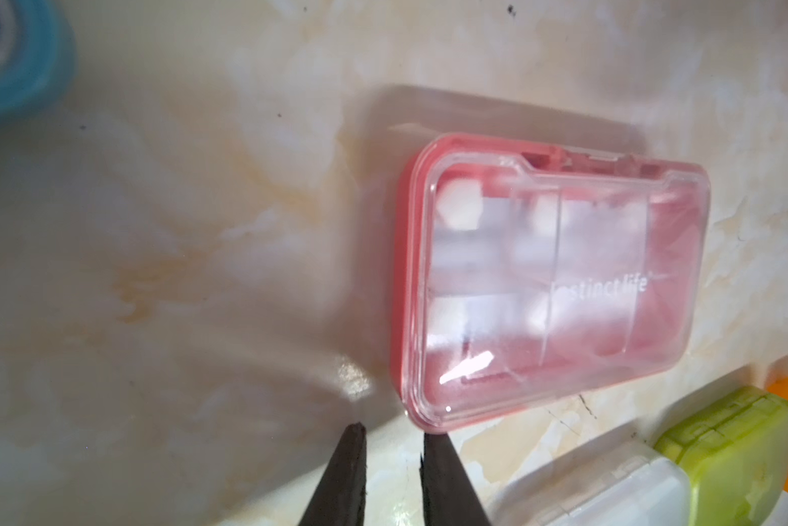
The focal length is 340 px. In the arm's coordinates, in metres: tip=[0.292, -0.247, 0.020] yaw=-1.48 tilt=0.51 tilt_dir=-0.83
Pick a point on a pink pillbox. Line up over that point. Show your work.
Pink pillbox: at (548, 282)
Where the gripper would land: (378, 432)
Gap right in the image ≈ 0.051 m
Gap up in the image ≈ 0.041 m
Image right, in the arm's axes = (cos(yaw), sin(yaw)) = (cos(-1.48), sin(-1.48)) = (0.091, -0.996)
Image up, in the arm's axes = (-sin(yaw), cos(yaw)) = (0.996, 0.091)
Move = gap right × image right + gap up × image up = 0.051 × (0.091, -0.996) + 0.041 × (0.996, 0.091) = (0.045, -0.047) m
Target = tip + move = (0.292, -0.247) + (0.045, -0.047) = (0.337, -0.294) m
Length of the move = √(0.045² + (-0.047)²) = 0.065 m
Lined up before the move (within 0.02 m)? 0.065 ≥ 0.02, so no
